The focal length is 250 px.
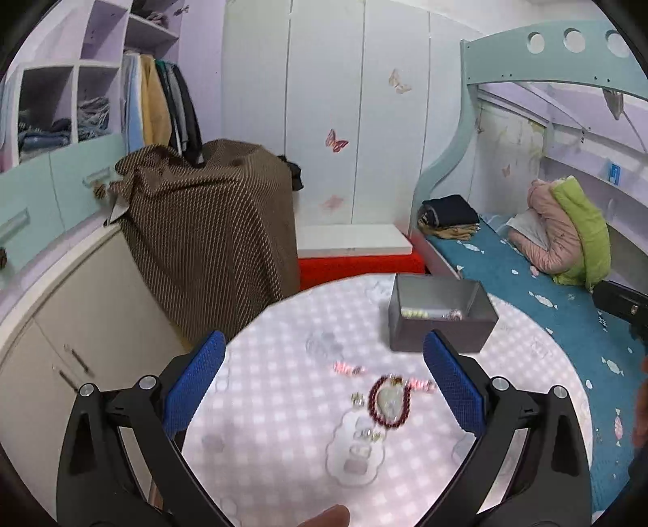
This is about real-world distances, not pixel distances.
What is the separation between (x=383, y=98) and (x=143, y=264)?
4.501 feet

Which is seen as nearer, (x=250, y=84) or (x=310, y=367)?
(x=310, y=367)

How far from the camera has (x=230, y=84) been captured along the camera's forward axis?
1006mm

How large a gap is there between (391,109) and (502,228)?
101.0 cm

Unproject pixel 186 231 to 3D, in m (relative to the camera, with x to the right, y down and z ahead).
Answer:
(-0.403, -0.085, 0.642)

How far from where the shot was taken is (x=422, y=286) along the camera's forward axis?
35.9 centimetres

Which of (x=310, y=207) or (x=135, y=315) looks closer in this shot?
(x=135, y=315)

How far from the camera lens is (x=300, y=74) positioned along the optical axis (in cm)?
103.1

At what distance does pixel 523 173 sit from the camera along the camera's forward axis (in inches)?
52.63

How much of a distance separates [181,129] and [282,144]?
54.8cm

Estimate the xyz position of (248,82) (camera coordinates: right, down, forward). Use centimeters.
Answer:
(-39.8, -94.0, 101.7)

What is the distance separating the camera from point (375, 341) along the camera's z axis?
333 millimetres

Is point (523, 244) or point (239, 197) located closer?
point (239, 197)

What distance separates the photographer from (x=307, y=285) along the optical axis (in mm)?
1258

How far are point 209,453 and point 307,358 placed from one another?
6.97 inches

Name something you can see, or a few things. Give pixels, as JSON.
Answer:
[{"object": "dark red bead bracelet", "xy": [390, 405]}]

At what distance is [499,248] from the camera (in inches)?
46.23

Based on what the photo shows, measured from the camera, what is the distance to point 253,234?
2.135 feet
